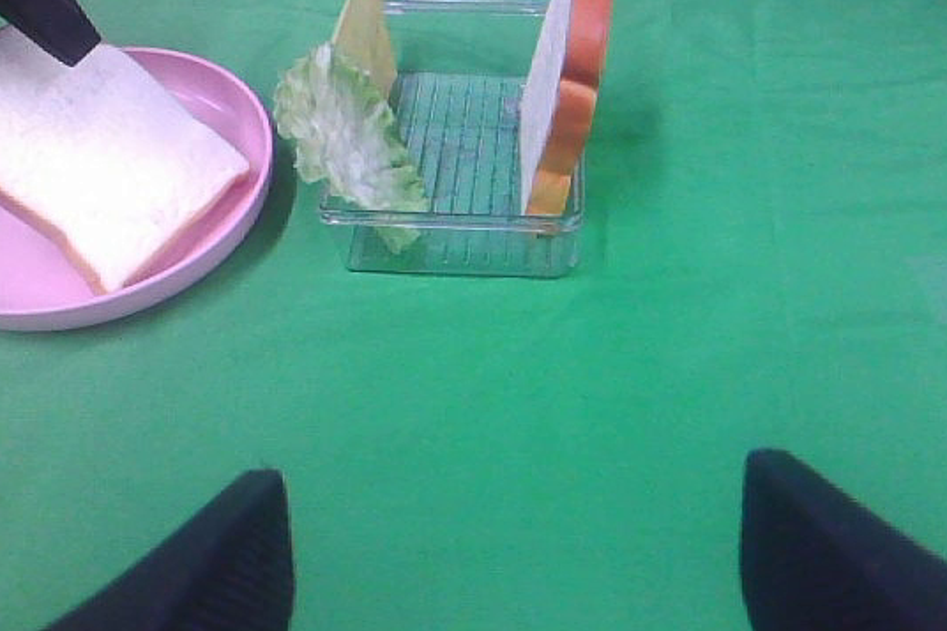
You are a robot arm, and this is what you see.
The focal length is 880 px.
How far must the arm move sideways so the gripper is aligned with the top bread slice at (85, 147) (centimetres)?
My estimate is 21.4 centimetres to the left.
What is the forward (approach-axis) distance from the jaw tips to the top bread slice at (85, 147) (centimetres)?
That'd be 37.1 centimetres.
